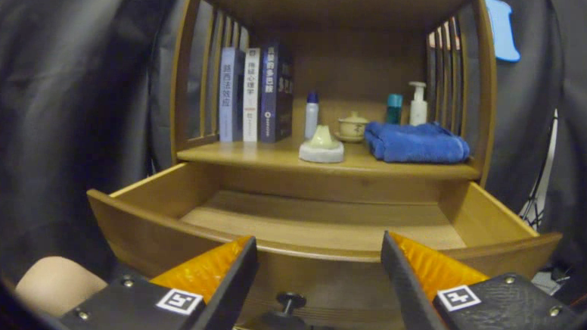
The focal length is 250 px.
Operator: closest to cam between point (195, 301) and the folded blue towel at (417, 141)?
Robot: Point (195, 301).
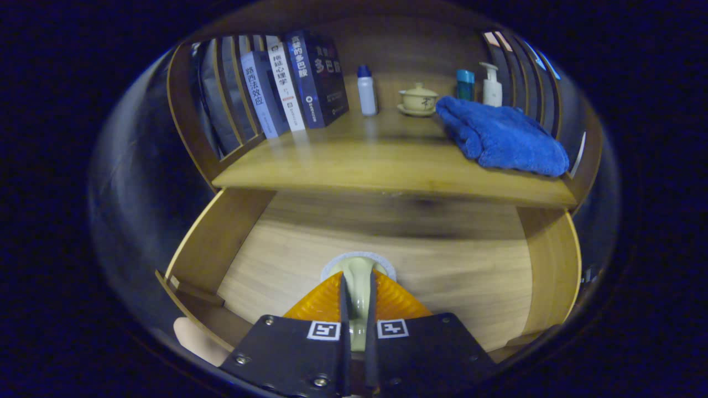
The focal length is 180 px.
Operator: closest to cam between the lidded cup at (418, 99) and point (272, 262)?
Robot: Point (272, 262).
